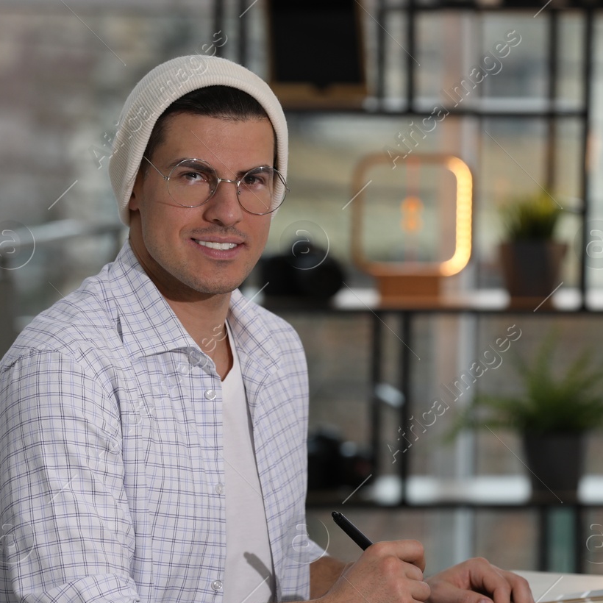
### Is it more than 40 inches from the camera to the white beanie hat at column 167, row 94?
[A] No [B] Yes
[B] Yes

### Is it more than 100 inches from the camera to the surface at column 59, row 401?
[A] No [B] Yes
[A] No

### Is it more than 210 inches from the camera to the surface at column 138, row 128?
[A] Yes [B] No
[B] No

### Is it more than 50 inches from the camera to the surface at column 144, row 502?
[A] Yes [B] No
[A] Yes

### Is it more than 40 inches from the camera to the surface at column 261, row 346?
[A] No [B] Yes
[B] Yes

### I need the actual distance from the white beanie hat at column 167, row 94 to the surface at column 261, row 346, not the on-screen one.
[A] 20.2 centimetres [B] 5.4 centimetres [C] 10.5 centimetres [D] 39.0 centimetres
[D] 39.0 centimetres

